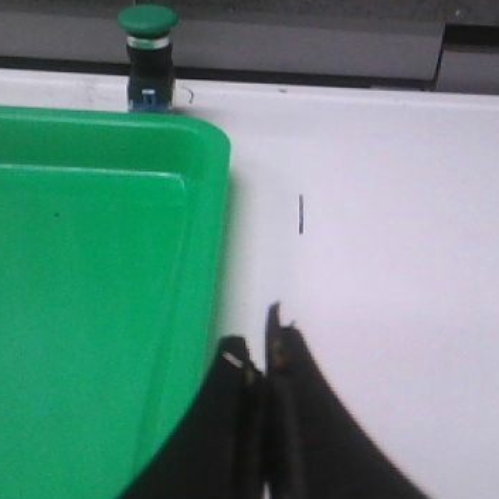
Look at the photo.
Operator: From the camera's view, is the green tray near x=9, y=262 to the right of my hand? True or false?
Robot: false
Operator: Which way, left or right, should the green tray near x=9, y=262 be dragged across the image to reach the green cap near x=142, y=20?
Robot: right
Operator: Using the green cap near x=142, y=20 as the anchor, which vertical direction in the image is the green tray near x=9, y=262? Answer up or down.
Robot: down
